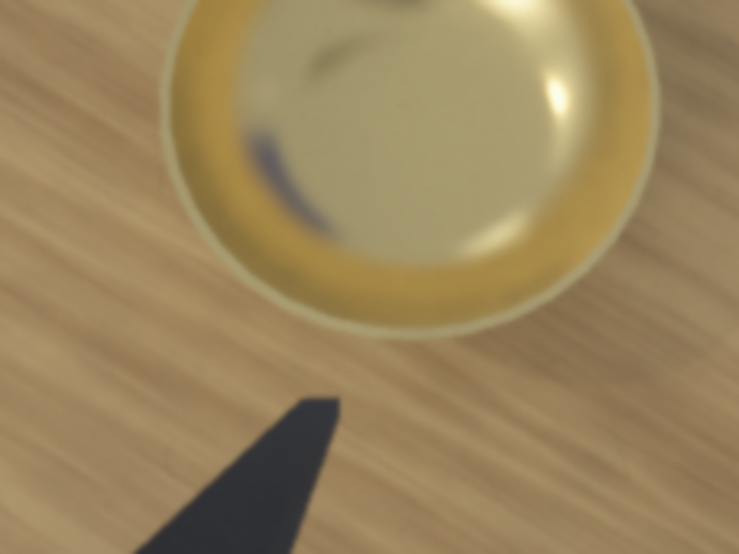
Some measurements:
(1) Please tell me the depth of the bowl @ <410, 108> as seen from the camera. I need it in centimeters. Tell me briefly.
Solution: In this image, the depth of the bowl @ <410, 108> is roughly 26.9 centimetres.
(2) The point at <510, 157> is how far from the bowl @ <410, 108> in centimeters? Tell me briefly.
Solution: The real-world distance between the bowl @ <410, 108> and the point at <510, 157> is approximately 4.2 centimetres.
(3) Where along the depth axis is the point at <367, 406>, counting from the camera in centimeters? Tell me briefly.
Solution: Along the camera's viewing axis, the point at <367, 406> is 26.1 centimetres out.
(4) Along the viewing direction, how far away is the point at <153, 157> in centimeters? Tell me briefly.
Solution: From the lens, the point at <153, 157> is about 28.1 centimetres away.
